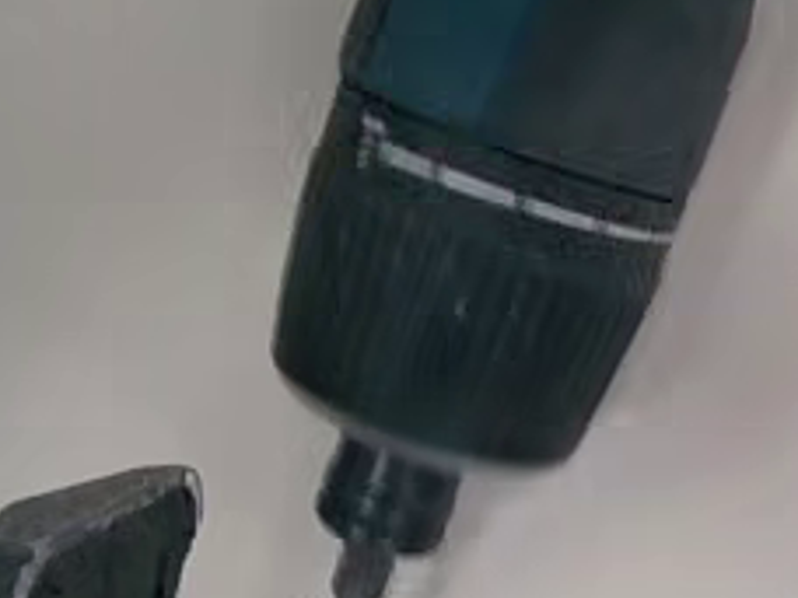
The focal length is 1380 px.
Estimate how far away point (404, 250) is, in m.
0.137
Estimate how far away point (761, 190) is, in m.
0.161
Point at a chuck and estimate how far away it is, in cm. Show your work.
Pixel: (386, 494)
Endpoints: (323, 480), (445, 524)
Size in the image = √((445 - 323)² + (524 - 480)²) = 130 px
True size ≈ 1.4 cm
Depth = focal length × true size / size in the image = 1380 × 1.4 / 130 = 14.9 cm
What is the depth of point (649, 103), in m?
0.134
